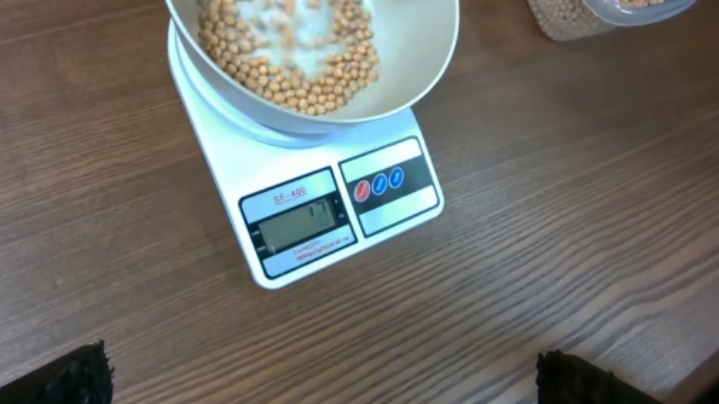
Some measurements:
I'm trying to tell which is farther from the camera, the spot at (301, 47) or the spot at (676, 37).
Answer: The spot at (676, 37).
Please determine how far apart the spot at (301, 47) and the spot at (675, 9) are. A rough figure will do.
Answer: 33 cm.
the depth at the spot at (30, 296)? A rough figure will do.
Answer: 25 cm.
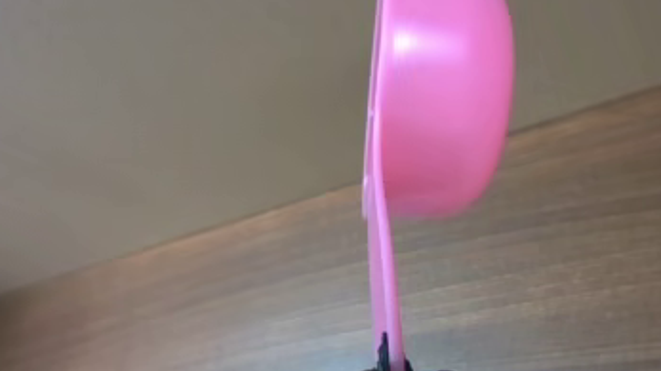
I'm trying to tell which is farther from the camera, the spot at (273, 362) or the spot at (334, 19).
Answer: The spot at (273, 362).
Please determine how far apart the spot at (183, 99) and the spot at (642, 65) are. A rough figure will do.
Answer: 40 cm.
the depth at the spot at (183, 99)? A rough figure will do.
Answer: 57 cm.
